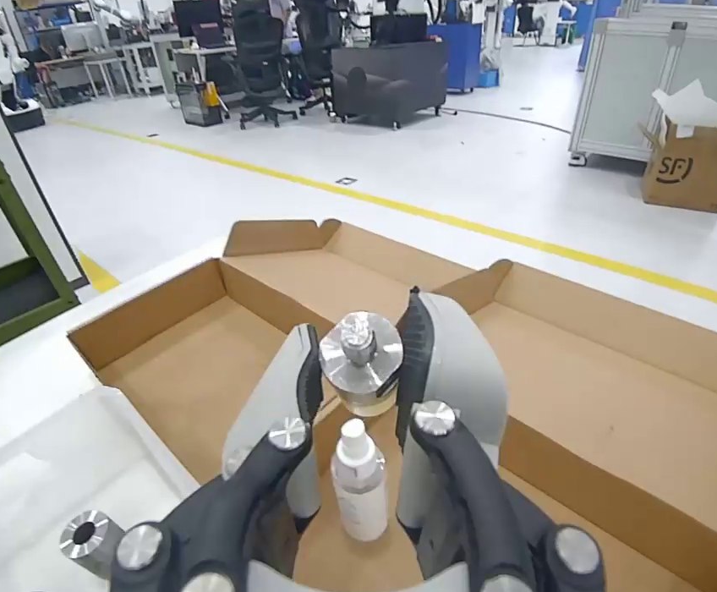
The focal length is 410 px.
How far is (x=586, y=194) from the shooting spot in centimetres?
209.8

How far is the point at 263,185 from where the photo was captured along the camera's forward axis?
2592mm

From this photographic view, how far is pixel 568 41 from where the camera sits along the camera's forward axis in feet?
18.20

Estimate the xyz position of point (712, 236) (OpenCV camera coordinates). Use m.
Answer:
(1.575, -0.275, 1.688)

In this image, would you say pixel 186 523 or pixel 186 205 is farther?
pixel 186 205

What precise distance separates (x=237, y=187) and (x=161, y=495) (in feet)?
8.12

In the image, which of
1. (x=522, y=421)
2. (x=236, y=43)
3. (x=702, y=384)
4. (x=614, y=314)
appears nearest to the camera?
(x=522, y=421)

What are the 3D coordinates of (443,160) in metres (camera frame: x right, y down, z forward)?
(0.538, -0.891, 2.673)

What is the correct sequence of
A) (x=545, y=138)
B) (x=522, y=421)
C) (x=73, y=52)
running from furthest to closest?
(x=73, y=52) > (x=545, y=138) > (x=522, y=421)

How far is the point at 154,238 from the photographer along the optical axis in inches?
84.75

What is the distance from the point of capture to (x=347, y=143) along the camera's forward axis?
10.376 feet

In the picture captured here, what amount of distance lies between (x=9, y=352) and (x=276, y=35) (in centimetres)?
393.1

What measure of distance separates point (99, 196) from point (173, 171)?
20.43 inches

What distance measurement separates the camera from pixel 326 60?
12.439 ft

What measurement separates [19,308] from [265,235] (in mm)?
796

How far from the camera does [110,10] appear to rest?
5.21 m

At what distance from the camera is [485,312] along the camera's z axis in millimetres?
489

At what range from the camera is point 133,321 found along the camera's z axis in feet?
1.73

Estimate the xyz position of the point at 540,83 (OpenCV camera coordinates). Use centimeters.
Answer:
(193.3, -229.3, 431.6)

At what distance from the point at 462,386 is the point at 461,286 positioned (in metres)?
0.37

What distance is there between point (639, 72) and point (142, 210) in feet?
9.21

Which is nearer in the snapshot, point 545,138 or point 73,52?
point 545,138

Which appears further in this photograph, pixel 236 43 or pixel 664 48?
pixel 236 43
